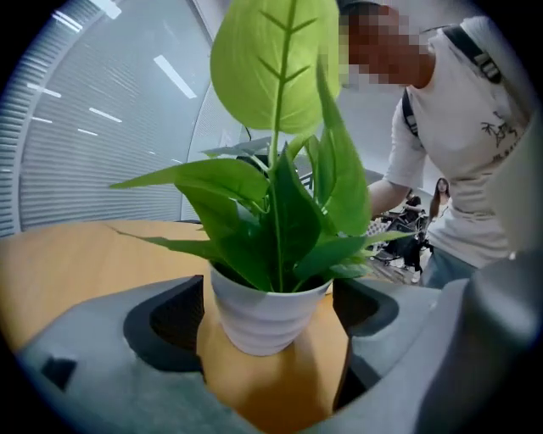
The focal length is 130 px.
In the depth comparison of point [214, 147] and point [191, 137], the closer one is point [191, 137].
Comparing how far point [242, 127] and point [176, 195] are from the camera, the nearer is point [176, 195].
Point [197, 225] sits 0.509 m from the camera.
